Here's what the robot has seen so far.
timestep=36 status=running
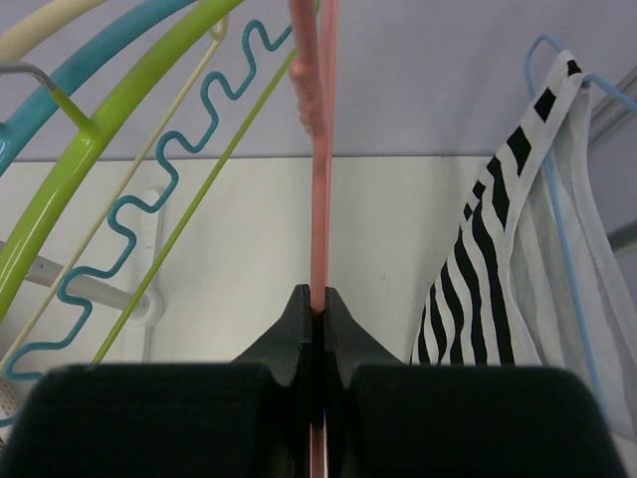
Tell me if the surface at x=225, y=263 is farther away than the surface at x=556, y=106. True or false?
true
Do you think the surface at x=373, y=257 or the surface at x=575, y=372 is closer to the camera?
surface at x=575, y=372
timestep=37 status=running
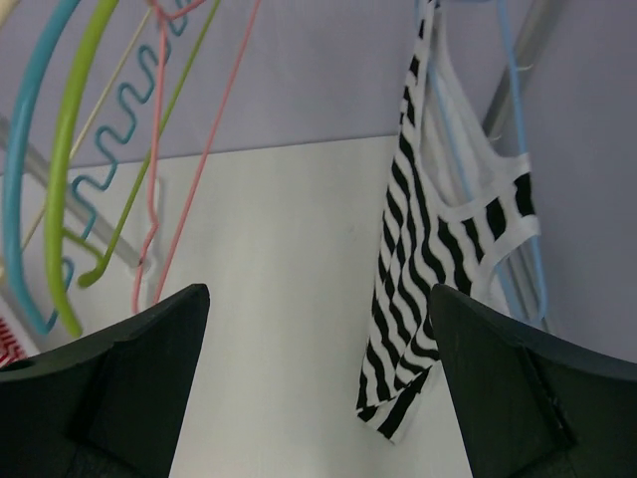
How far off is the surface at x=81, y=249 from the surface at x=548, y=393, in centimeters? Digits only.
78
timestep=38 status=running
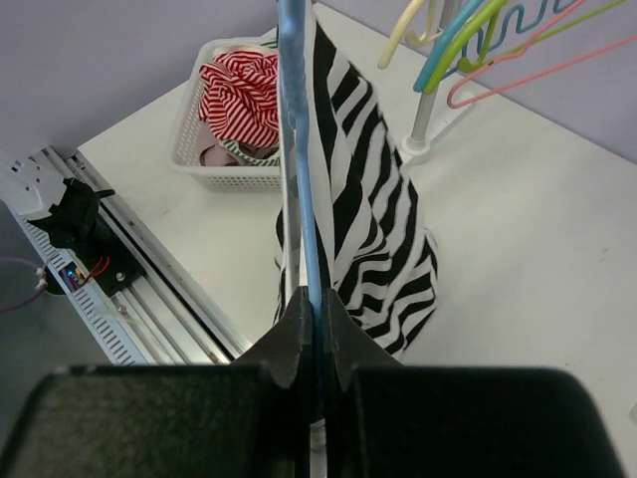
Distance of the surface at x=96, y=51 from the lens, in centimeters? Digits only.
76
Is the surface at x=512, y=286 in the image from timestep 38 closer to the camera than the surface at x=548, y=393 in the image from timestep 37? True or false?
false
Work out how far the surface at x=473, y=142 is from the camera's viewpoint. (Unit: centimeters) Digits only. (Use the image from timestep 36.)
61
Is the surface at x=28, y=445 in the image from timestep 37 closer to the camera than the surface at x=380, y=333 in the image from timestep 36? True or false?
true
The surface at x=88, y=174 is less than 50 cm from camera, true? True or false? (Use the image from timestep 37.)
false
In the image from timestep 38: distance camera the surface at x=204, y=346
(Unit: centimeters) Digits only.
58
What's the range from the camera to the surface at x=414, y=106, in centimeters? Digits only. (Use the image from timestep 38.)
81
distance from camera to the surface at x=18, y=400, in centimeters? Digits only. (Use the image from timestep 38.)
55
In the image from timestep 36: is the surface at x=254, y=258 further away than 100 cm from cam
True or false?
false
